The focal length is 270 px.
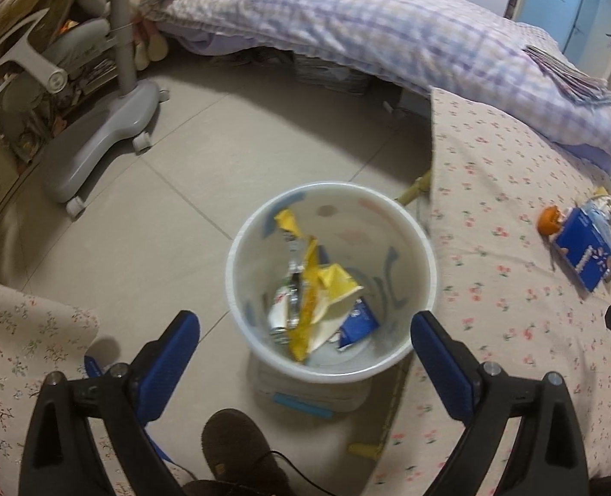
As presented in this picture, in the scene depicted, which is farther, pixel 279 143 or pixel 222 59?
pixel 222 59

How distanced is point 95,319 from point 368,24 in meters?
0.806

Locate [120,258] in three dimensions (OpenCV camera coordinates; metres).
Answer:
(-0.463, 0.028, 0.546)

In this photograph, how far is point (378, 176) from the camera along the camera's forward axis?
2.164 ft

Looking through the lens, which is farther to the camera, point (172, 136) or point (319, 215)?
point (172, 136)

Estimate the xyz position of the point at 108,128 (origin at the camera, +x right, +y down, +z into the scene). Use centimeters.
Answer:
(-64.8, -38.9, 62.5)

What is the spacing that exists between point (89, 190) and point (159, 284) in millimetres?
490

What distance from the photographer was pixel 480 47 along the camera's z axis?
1.040 feet

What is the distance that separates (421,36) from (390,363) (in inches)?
22.71

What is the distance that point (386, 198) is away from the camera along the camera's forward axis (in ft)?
0.811

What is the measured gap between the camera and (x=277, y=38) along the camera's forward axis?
1.816 ft

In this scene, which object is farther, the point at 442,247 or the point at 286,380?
the point at 286,380

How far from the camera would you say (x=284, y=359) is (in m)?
0.189

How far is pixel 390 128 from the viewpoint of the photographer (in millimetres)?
750

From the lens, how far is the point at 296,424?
0.410 meters

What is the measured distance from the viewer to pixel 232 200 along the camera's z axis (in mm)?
618

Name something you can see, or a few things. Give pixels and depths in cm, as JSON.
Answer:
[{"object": "blue packet", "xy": [358, 323], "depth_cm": 35.1}, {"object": "white bin", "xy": [423, 246], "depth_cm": 22.3}]

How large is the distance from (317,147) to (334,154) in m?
0.054
